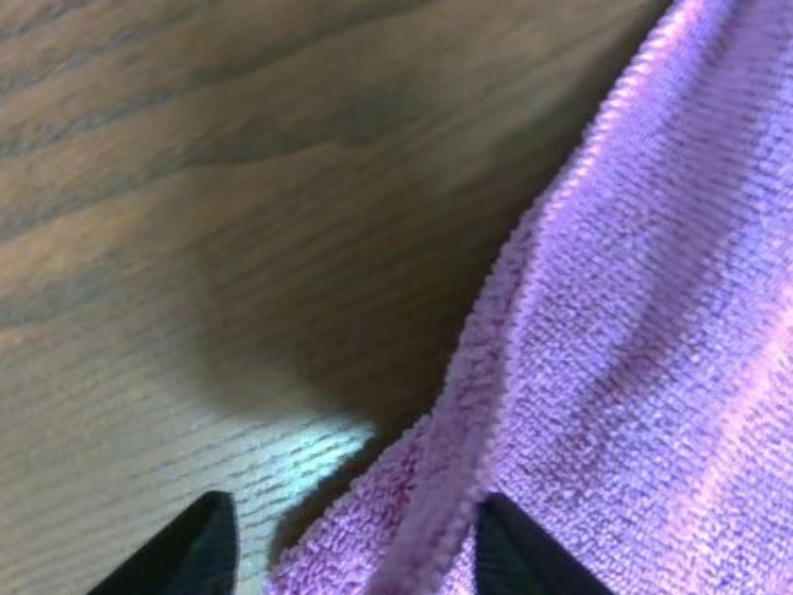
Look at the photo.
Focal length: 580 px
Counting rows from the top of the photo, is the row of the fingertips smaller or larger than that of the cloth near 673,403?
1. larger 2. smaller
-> 1.
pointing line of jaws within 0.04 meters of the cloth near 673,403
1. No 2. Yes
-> 1.
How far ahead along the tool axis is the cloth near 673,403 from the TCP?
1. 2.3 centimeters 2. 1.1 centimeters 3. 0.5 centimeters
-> 1.
